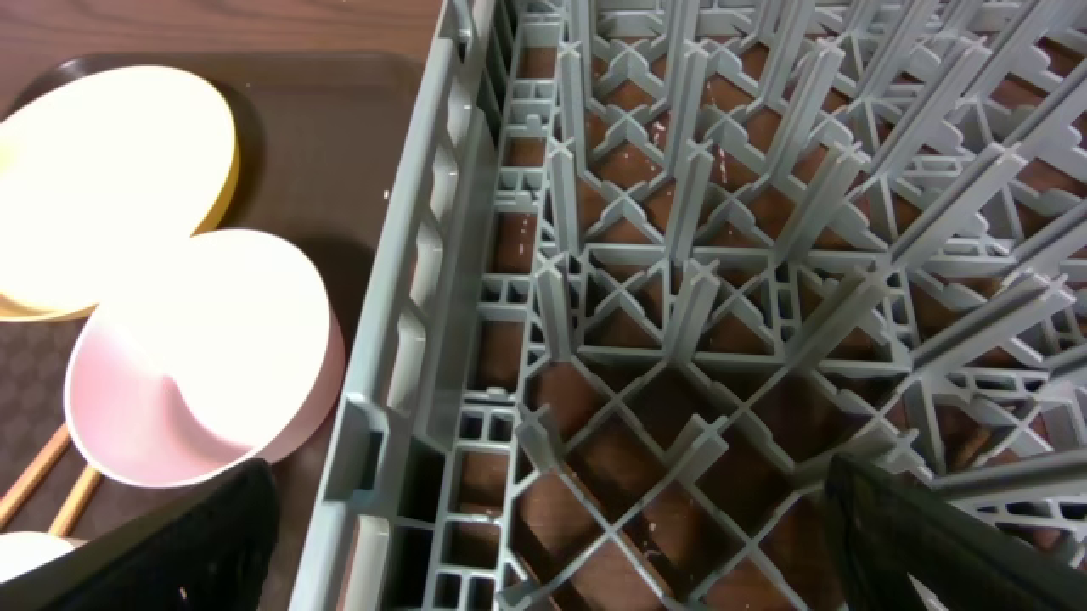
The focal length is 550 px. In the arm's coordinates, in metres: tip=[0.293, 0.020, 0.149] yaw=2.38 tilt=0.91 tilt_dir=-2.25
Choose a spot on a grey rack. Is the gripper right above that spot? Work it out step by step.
Grey rack: pixel (714, 289)
Where the gripper would land: (578, 552)
Gap right in the image ≈ 0.051 m
Gap up in the image ≈ 0.078 m
Image right, in the arm's axes = (cos(yaw), sin(yaw)) = (cos(2.38), sin(2.38)) = (-0.724, 0.690)
Image up, in the arm's axes = (-sin(yaw), cos(yaw)) = (-0.690, -0.724)
Move = gap right · image right + gap up · image up = 0.051 · (-0.724, 0.690) + 0.078 · (-0.690, -0.724) = (-0.091, -0.021) m
New position = tip + move = (0.293, 0.020) + (-0.091, -0.021) = (0.202, -0.001) m
Length of the move = √((-0.091)² + (-0.021)²) = 0.093 m
Lined up (within 0.02 m)? 0.093 ≥ 0.02, so no
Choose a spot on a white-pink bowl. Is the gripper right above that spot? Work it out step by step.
White-pink bowl: pixel (196, 364)
Where the gripper would land: (578, 552)
Gap right in the image ≈ -0.193 m
Gap up in the image ≈ 0.087 m
Image right, in the arm's axes = (cos(yaw), sin(yaw)) = (cos(2.38), sin(2.38)) = (-0.724, 0.690)
Image up, in the arm's axes = (-sin(yaw), cos(yaw)) = (-0.690, -0.724)
Move = gap right · image right + gap up · image up = -0.193 · (-0.724, 0.690) + 0.087 · (-0.690, -0.724) = (0.080, -0.196) m
New position = tip + move = (0.293, 0.020) + (0.080, -0.196) = (0.373, -0.176) m
Length of the move = √(0.080² + (-0.196)²) = 0.212 m
Lined up (within 0.02 m)? 0.212 ≥ 0.02, so no
